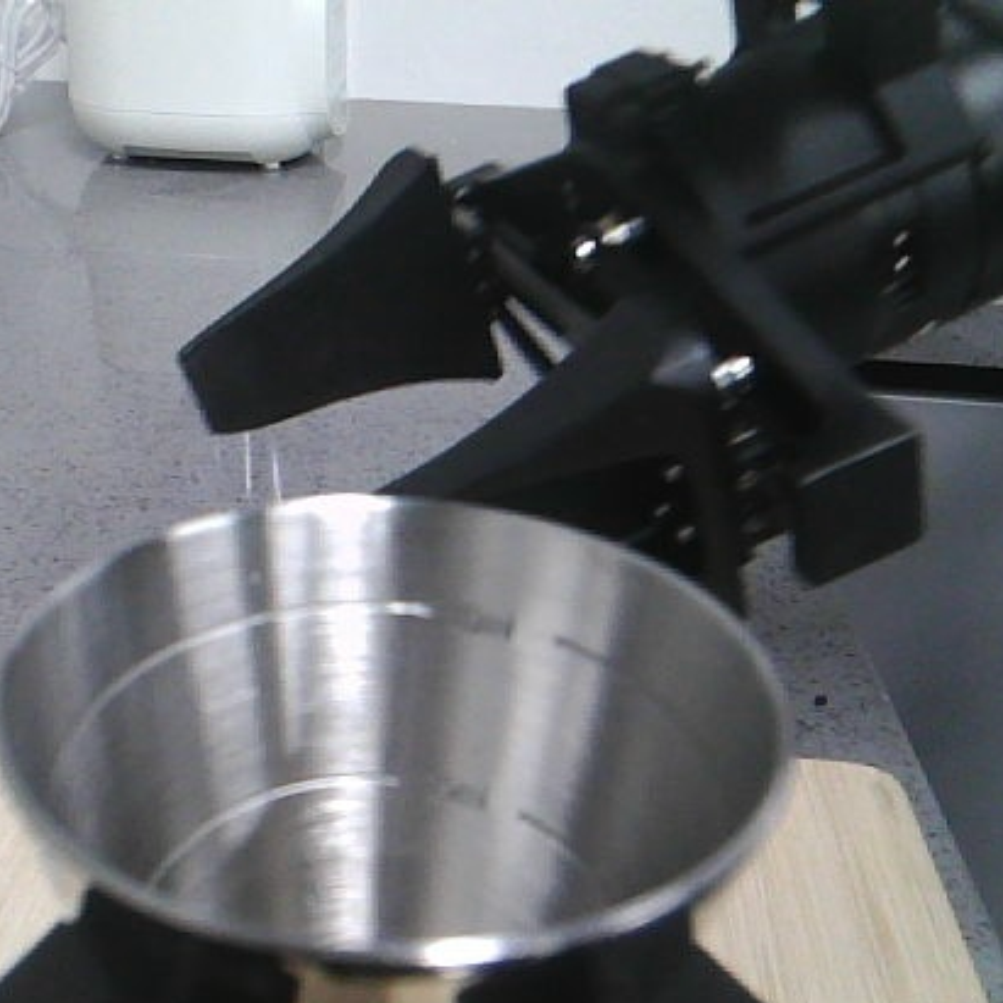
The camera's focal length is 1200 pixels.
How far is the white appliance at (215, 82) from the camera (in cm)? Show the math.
Actual size ≈ 21.2 cm
Endpoints: (69, 82), (345, 82)
Apparent size = 345 - 69 = 276 px
Depth = focal length × actual size / apparent size = 1200 × 21.2 / 276 = 92.2 cm
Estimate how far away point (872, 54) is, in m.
0.20
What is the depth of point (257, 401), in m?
0.27
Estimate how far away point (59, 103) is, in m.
1.15
